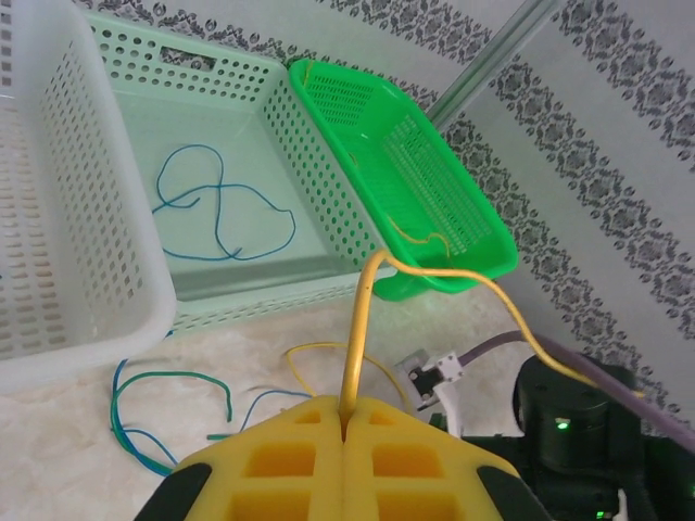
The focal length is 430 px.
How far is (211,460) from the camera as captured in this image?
65mm

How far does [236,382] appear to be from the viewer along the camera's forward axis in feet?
1.237

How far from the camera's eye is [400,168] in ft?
2.387

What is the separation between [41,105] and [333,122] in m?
0.407

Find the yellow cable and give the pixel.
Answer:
(357, 331)

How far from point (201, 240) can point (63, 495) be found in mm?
242

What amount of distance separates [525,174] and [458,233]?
19.1 cm

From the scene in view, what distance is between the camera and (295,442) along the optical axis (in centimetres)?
7.2

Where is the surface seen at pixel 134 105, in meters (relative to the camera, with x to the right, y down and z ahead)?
(-0.236, -0.181, 0.484)

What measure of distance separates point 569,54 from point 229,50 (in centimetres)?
53.0

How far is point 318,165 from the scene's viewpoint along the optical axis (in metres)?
0.528

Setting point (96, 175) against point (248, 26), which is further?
point (248, 26)

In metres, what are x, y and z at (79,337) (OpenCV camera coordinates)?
(-0.196, 0.055, 0.319)

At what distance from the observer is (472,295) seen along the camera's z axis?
67.1 centimetres

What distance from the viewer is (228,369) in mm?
379

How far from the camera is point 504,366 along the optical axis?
613mm

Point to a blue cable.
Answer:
(223, 217)

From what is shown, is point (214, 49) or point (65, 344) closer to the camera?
point (65, 344)

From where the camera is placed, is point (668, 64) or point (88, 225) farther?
point (668, 64)
